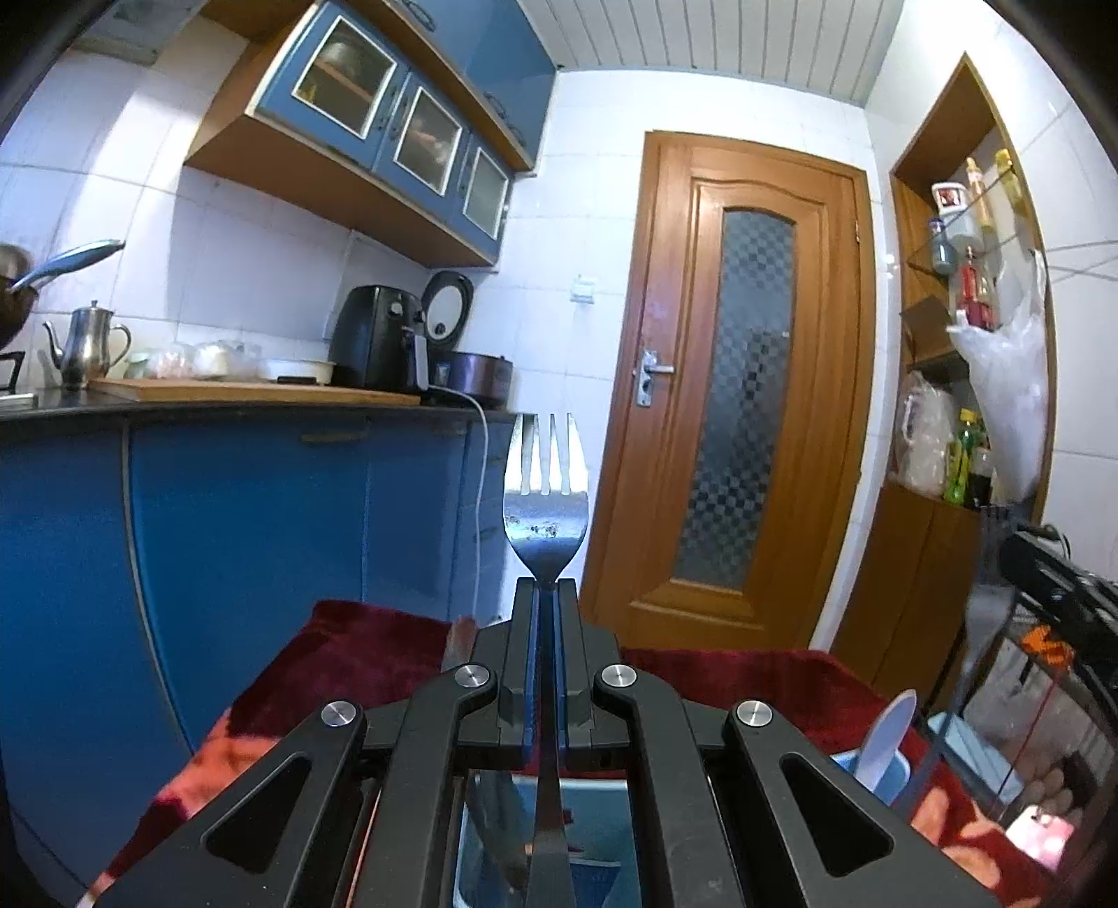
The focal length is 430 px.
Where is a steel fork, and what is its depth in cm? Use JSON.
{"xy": [545, 518], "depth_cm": 12.0}
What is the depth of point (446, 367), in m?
1.266
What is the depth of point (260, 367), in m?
0.755
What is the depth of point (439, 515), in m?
1.051
